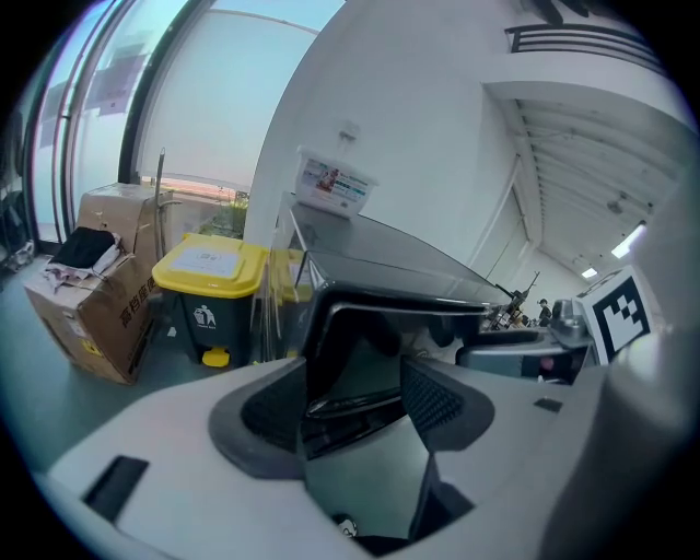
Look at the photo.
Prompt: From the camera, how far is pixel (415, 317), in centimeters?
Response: 10.0 cm or so.

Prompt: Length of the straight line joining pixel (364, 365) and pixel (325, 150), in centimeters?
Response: roughly 90.9 cm

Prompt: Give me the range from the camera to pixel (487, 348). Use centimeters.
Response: Approximately 11.3 cm.

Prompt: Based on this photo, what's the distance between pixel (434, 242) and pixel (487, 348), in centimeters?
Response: My estimate is 142.7 cm.

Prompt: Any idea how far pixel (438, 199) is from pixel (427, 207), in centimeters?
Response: 12.5 cm or so.

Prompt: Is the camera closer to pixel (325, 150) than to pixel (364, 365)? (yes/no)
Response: no

